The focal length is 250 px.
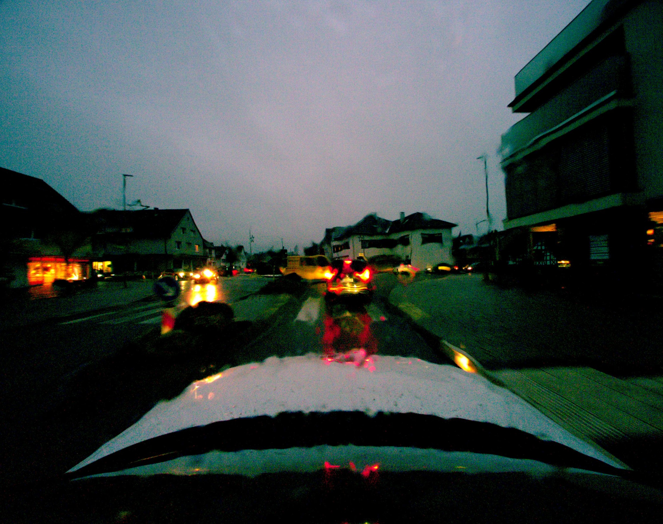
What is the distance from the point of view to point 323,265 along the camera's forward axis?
1782 centimetres

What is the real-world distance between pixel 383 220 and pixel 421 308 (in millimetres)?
49965

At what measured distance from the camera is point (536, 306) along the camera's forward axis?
6.71 meters

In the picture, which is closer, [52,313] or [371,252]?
[52,313]

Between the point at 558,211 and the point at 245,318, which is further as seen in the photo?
the point at 558,211

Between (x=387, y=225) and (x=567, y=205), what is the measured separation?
43749mm

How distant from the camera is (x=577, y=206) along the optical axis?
9308 mm

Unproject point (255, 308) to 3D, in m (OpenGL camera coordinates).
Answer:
(-2.62, -1.55, -8.03)

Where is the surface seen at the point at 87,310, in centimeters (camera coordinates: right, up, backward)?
(-842, -166, -839)

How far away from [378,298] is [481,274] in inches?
380

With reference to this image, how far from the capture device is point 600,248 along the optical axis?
9099 millimetres

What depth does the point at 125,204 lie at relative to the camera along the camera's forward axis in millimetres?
18328

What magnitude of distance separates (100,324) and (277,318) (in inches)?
177

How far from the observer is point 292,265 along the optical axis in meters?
17.9

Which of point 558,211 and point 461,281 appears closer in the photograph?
point 558,211

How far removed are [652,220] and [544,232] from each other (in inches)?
181

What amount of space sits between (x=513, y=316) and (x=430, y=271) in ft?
96.8

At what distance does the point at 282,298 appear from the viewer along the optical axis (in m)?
10.4

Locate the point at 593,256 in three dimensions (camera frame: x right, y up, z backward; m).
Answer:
(9.69, 0.16, -9.34)

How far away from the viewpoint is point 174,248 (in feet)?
140

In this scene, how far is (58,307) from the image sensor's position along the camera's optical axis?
29.8 feet

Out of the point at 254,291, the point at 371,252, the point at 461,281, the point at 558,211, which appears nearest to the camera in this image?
the point at 558,211

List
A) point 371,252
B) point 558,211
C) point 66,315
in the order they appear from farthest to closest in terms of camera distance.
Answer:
point 371,252, point 558,211, point 66,315
